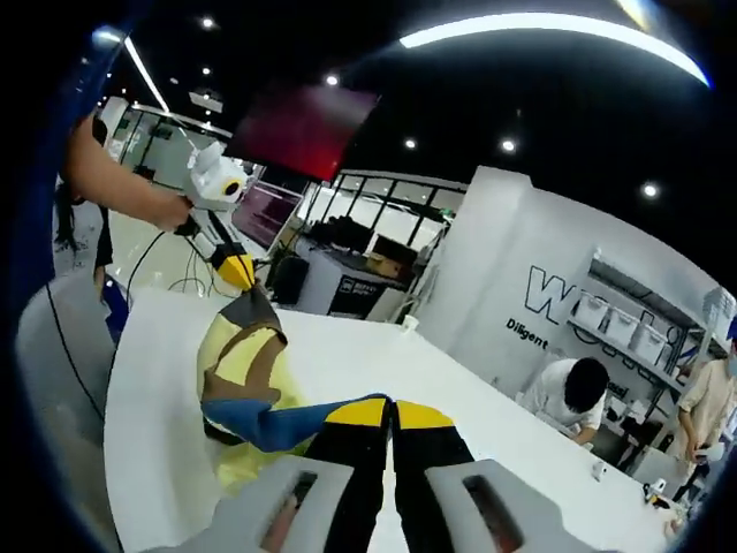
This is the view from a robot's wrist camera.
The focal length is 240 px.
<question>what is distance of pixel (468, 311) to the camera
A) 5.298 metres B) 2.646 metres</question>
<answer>B</answer>
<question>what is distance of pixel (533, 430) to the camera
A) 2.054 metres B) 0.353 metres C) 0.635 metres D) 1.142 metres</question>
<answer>C</answer>
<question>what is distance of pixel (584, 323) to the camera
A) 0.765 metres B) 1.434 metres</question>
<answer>B</answer>
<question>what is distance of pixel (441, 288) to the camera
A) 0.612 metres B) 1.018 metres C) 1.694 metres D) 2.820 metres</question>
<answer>D</answer>
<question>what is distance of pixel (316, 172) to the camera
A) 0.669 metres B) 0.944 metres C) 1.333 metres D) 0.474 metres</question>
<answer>A</answer>
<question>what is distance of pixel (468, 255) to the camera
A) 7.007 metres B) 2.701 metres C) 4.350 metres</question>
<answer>B</answer>
